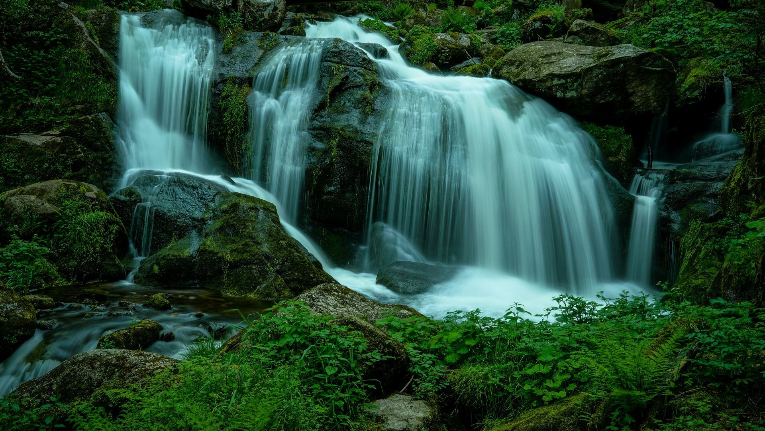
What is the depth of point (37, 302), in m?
5.523
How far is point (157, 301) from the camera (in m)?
5.887
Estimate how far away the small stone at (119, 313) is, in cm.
550.0
